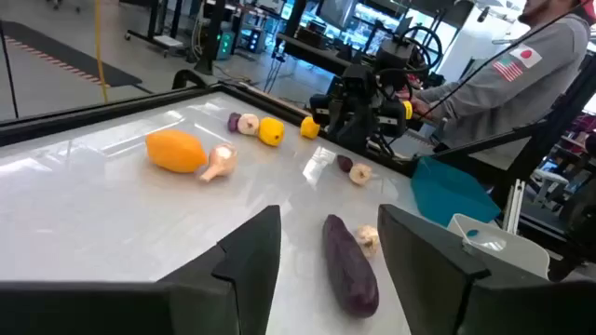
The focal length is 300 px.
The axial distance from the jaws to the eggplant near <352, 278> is 136 mm.
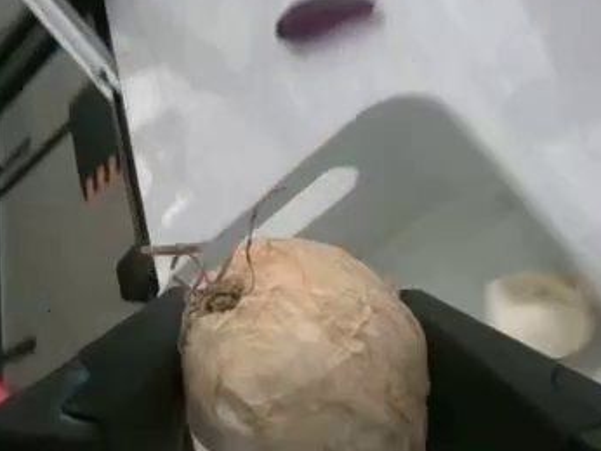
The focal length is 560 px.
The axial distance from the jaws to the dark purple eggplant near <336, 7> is 234 mm.
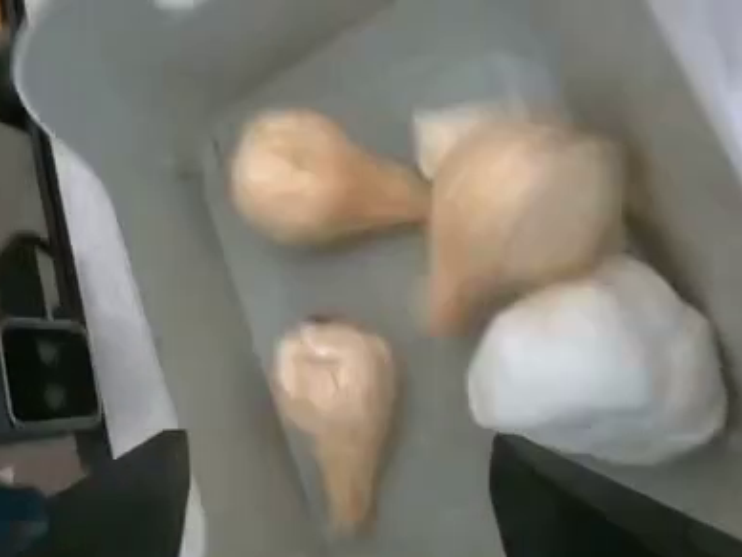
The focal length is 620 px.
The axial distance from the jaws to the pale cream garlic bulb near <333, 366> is 73 mm.
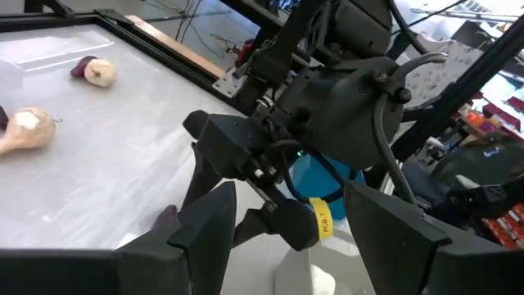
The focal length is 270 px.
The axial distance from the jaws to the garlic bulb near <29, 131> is 160 mm.
